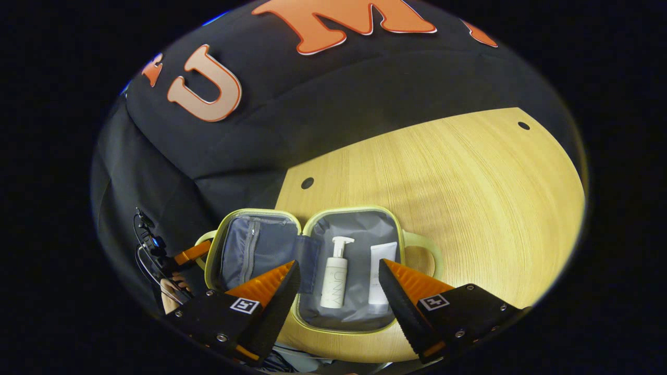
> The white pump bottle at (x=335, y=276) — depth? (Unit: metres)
It's roughly 0.28 m from the lens.
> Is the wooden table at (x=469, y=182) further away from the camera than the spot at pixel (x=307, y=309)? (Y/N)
Y
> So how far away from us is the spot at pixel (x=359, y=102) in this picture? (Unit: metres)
I'd say 0.41 m.
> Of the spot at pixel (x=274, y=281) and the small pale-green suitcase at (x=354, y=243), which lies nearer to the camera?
The spot at pixel (x=274, y=281) is nearer.
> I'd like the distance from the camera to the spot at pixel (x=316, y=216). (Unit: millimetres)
389 mm.
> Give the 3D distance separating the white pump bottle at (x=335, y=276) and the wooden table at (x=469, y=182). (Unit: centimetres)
They're about 41 cm apart.
